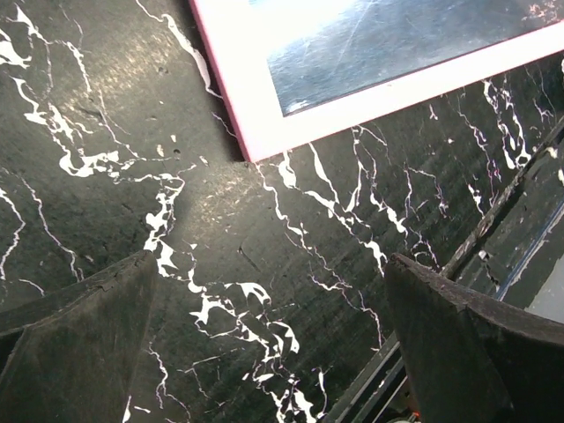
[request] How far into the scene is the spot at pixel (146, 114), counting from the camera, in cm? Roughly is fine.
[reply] It's about 23 cm away.
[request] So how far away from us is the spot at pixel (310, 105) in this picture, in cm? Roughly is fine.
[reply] I'd say 27 cm.
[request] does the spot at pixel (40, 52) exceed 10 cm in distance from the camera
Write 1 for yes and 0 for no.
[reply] 1
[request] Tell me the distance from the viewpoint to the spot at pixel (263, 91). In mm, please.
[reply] The depth is 252 mm.
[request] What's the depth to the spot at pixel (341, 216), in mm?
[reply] Around 308 mm.
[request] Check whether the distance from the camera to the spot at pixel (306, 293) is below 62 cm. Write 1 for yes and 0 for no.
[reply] 1
